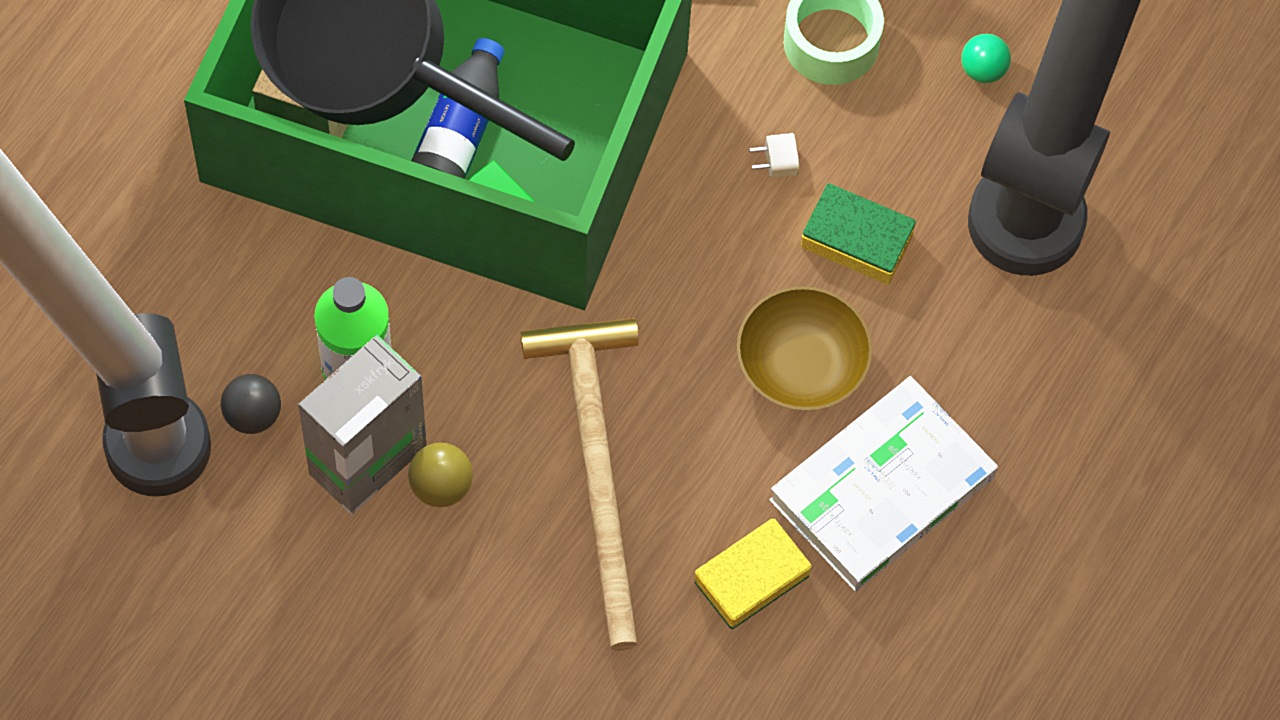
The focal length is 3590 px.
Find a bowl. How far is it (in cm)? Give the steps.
Pixel: (804, 348)
Edge pixels: (737, 348), (871, 348)
Size in the image = 871 - 737 = 134 px
True size: about 12.8 cm
Depth = focal length * true size / size in the image = 3590 * 12.8 / 134 = 342.9 cm
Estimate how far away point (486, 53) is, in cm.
352.5
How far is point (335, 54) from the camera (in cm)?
343.3
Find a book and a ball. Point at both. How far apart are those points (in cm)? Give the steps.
Book: at (883, 483), depth: about 336.6 cm
Ball: at (986, 58), depth: about 353.4 cm
Gap across the image: about 42.7 cm
Depth gap = 353.4 - 336.6 = 16.8 cm
Total distance = sqrt(gap across the image^2 + depth gap^2) = sqrt(42.7^2 + 16.8^2) = 45.9 cm
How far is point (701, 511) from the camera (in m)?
3.382
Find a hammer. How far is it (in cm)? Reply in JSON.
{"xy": [596, 454], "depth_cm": 337.6}
